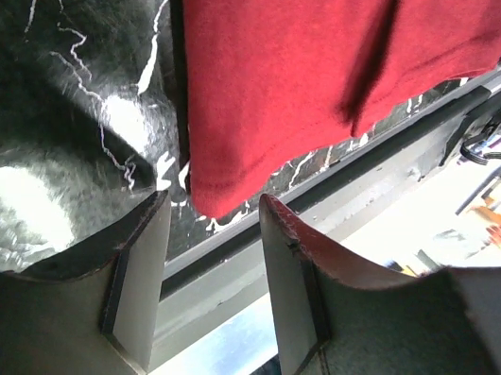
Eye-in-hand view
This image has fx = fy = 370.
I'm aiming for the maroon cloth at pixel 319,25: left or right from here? right
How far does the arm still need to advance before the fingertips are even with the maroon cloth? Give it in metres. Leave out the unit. 0.040
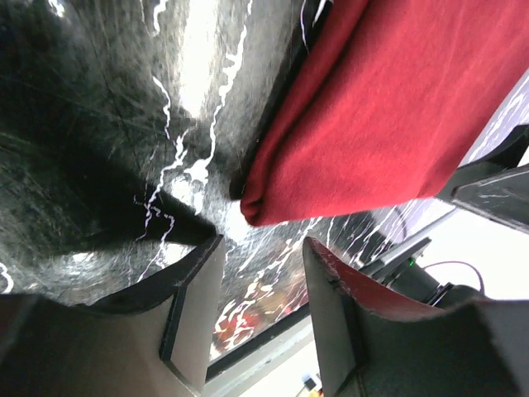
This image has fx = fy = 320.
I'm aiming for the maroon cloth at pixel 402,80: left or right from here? right
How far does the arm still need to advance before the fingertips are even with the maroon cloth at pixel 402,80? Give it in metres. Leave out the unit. 0.041
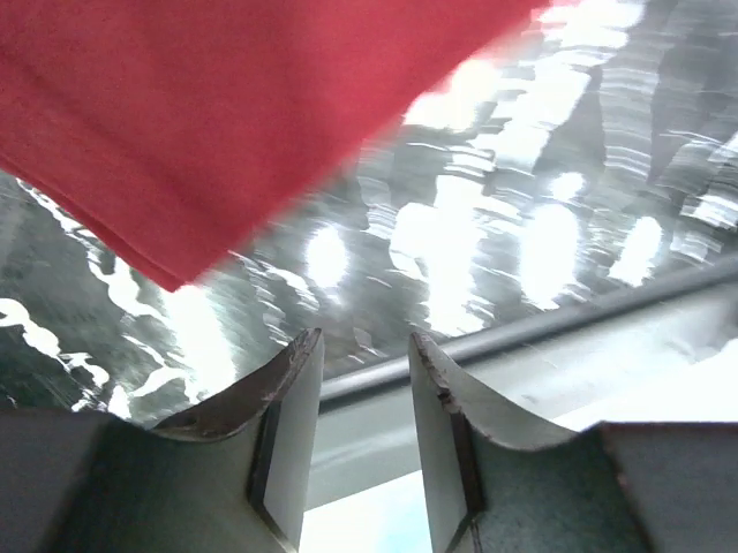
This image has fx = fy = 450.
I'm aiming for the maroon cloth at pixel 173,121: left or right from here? left
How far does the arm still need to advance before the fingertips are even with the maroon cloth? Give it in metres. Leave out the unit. 0.031
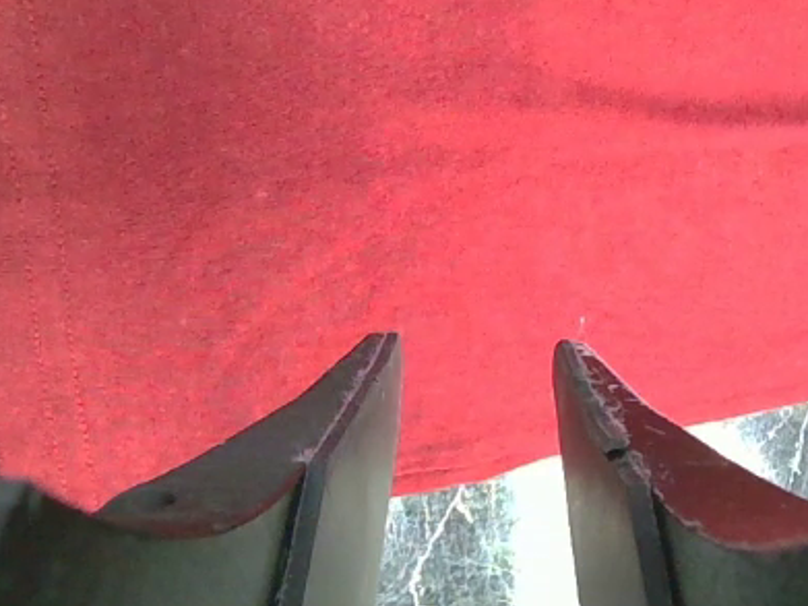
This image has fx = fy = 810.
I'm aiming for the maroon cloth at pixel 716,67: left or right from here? right
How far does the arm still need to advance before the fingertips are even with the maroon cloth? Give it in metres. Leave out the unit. 0.114
